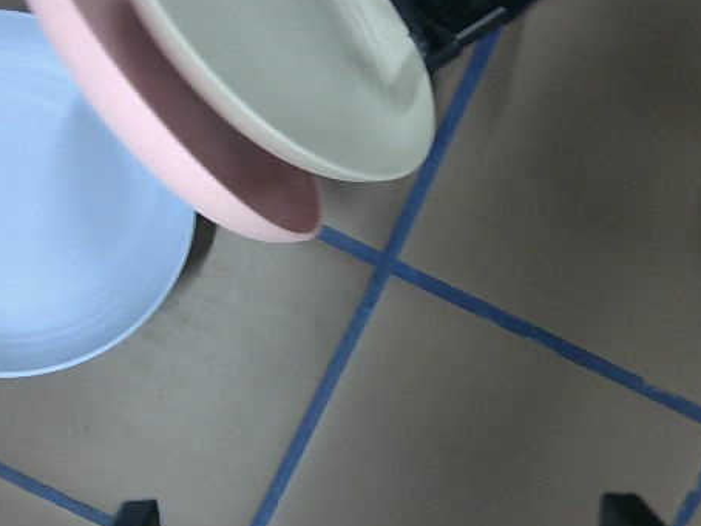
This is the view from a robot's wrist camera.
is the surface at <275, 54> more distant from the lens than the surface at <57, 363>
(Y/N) N
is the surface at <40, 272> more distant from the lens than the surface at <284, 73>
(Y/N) Y
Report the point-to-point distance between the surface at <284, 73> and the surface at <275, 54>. approx. 1.0 cm
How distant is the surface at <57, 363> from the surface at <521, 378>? approx. 28.6 cm
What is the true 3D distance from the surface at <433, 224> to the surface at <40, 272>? approx. 24.4 cm
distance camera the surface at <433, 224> approx. 45.0 cm
